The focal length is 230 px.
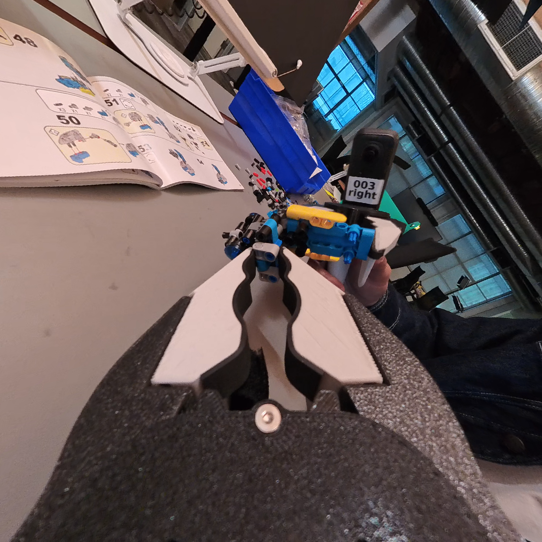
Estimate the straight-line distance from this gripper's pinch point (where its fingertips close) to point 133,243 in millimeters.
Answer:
106

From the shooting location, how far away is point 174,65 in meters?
0.407

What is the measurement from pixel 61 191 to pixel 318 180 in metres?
0.685

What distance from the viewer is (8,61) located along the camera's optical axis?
0.149 meters

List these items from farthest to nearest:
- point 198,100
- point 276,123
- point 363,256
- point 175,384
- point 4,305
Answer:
point 276,123
point 198,100
point 363,256
point 4,305
point 175,384

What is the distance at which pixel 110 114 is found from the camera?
0.645 ft

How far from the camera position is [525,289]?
15.753 ft

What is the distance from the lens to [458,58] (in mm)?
3647

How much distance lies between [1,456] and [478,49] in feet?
14.075

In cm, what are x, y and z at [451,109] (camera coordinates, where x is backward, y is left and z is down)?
(-419.7, -333.2, -298.3)

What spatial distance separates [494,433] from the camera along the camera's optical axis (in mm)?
273

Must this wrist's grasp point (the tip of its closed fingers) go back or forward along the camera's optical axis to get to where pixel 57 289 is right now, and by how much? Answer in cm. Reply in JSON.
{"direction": "back", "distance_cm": 3.0}

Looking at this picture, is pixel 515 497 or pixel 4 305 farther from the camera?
pixel 515 497

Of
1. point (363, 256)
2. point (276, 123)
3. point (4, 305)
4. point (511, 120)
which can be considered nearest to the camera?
point (4, 305)

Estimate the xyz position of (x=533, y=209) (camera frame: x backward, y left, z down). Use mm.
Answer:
(-3828, -4427, -1034)

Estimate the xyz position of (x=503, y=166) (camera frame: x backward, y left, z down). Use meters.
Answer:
(-3.983, -4.077, -1.832)

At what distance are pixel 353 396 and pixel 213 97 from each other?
66.3 centimetres

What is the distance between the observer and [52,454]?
0.093 meters

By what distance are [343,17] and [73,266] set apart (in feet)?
2.166

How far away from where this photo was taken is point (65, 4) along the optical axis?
0.264m

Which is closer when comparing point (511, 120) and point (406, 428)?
point (406, 428)

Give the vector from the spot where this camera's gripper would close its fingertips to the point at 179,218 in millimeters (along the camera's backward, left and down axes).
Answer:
(-75, 92, -38)

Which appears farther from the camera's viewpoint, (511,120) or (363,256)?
(511,120)

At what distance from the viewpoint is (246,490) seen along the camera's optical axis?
0.135ft

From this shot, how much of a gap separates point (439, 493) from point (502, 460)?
0.361 meters

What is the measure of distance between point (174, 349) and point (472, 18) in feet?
13.728

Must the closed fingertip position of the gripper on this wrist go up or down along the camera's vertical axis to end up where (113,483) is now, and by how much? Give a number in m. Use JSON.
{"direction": "down", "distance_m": 0.054}
